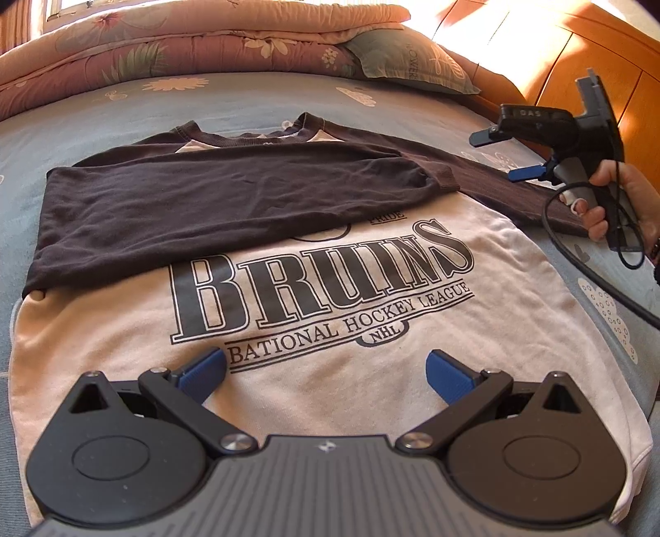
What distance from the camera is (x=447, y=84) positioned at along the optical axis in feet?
2.528

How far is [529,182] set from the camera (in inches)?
18.59

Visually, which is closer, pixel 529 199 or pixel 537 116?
pixel 537 116

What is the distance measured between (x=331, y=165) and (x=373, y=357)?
22.2cm

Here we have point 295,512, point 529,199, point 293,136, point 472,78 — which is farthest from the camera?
point 472,78

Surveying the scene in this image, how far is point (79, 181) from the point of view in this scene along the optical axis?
212 millimetres

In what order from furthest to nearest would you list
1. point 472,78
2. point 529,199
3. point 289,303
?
point 472,78 → point 529,199 → point 289,303

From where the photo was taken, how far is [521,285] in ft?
0.780

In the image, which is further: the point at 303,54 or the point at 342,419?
the point at 303,54

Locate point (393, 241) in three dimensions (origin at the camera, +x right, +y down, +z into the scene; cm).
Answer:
(5.1, -2.9, 23.3)

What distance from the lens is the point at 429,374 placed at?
137mm

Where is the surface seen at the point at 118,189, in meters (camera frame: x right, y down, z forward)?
(-0.179, -0.077, 0.213)

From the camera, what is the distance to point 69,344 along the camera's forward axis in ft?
0.403

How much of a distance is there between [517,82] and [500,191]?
2.191 ft

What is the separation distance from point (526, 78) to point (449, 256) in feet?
2.902

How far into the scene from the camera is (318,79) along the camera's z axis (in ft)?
2.187

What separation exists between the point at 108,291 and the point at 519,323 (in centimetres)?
28.9

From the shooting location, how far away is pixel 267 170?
0.917 ft

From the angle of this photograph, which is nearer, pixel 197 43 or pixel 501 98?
pixel 197 43

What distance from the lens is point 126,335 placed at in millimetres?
138

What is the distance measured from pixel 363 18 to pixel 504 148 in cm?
57.2

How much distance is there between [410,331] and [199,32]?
846 mm

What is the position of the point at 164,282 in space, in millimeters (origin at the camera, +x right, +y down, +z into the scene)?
(-97, 2, 167)
